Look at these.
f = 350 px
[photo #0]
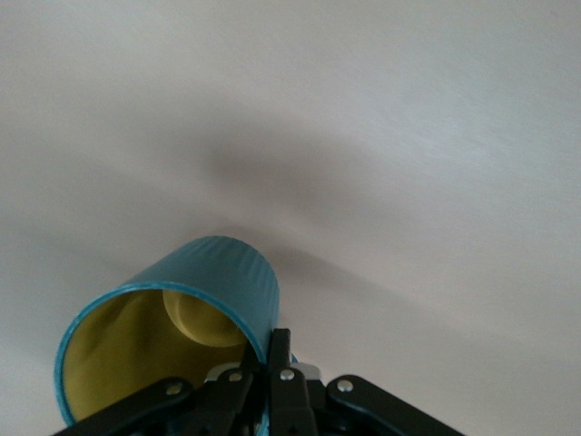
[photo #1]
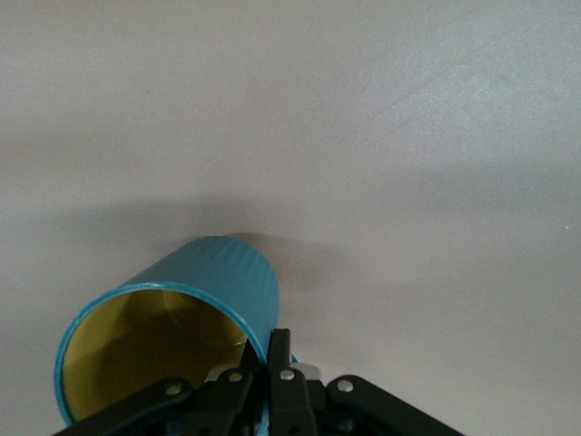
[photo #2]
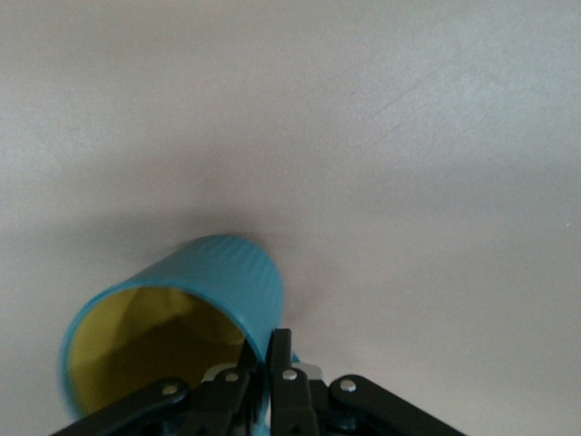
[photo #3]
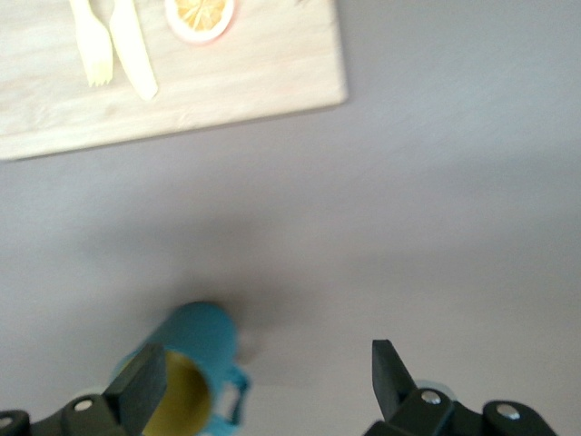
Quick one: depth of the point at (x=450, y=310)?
approx. 34.1 cm
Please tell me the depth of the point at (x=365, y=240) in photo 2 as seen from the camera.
approx. 22.5 cm
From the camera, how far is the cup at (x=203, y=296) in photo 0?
approx. 13.3 cm
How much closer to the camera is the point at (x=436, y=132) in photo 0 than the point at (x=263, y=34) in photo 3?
7.6 cm
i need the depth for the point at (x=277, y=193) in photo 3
approx. 33.7 cm
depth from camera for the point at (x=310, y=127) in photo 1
approx. 22.3 cm
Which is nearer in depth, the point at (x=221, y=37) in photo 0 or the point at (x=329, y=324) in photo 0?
the point at (x=221, y=37) in photo 0
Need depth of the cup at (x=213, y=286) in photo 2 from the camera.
approx. 14.0 cm
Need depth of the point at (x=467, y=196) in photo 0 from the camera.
approx. 23.5 cm
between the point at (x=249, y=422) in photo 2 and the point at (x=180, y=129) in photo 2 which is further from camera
the point at (x=180, y=129) in photo 2
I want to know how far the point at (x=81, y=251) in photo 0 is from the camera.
approx. 29.1 cm
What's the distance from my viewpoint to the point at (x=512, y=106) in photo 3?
approx. 31.3 cm
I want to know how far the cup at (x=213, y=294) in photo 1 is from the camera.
approx. 13.2 cm
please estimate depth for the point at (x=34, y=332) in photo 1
approx. 26.0 cm
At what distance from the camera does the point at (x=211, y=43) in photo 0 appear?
approx. 23.7 cm
